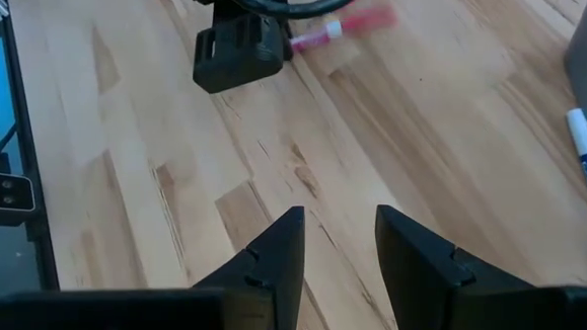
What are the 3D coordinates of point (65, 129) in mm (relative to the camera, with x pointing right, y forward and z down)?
(-261, 387, -41)

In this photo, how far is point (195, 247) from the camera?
0.288 meters

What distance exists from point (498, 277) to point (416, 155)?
193 millimetres

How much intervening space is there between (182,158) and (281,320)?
0.896ft

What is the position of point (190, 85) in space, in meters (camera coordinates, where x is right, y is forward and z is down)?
(-0.104, 0.337, -0.081)

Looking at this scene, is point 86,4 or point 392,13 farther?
point 86,4

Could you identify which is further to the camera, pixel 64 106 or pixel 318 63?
pixel 64 106

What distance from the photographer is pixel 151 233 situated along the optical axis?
0.308m

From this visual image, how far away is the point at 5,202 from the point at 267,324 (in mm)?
393

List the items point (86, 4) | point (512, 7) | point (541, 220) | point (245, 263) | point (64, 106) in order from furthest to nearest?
point (86, 4) → point (64, 106) → point (512, 7) → point (541, 220) → point (245, 263)

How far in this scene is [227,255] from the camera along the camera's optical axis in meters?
0.275

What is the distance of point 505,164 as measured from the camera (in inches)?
8.59

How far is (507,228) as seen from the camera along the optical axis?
8.21 inches

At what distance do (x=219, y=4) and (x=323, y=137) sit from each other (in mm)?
124

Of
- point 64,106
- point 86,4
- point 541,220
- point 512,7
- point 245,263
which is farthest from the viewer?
point 86,4

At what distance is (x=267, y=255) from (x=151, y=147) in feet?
0.979

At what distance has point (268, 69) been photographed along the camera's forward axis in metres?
0.195

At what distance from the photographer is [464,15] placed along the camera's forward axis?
0.254 meters

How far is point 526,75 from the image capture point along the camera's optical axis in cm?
22.7

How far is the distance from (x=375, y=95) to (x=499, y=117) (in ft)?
0.301

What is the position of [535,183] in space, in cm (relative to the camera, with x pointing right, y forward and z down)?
(16.1, 20.9, 1.3)

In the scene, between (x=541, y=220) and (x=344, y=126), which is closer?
(x=541, y=220)

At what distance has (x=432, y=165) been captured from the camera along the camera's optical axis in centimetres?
23.5
